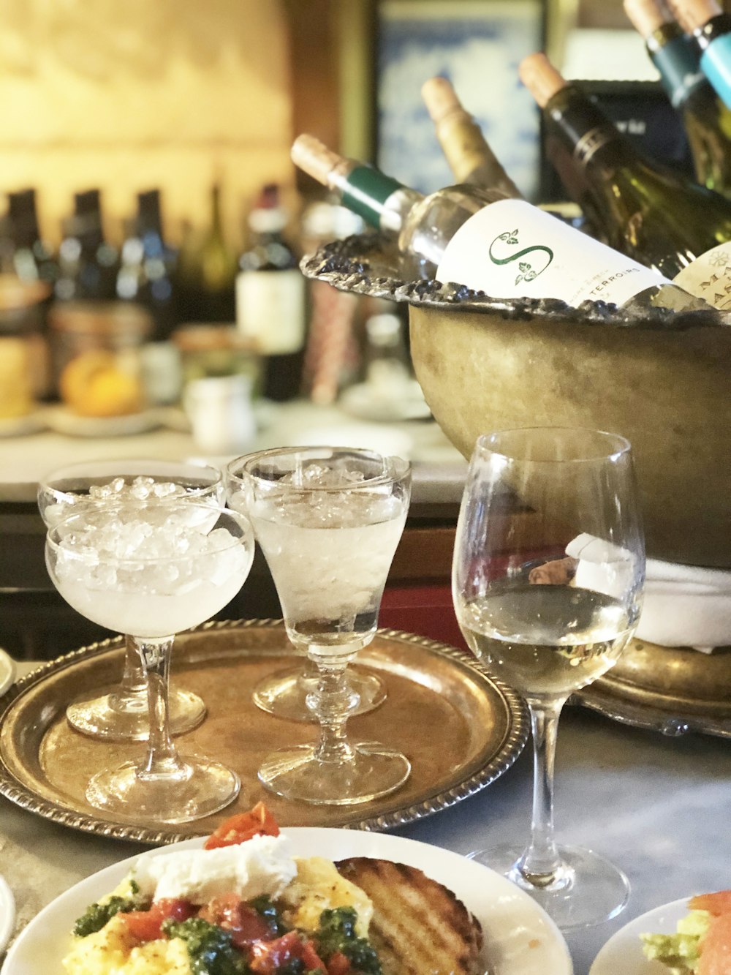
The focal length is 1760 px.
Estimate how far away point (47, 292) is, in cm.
192.4
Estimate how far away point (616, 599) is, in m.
0.774
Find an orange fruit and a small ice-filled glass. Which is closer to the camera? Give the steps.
Orange fruit: at (99, 386), depth ~ 184.0 cm
Small ice-filled glass: at (329, 599), depth ~ 90.8 cm
Compare the depths: 90.8 < 184.0
Closer: small ice-filled glass
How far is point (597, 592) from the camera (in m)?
0.774
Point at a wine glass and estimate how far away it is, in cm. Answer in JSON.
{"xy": [550, 614], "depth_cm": 78.0}
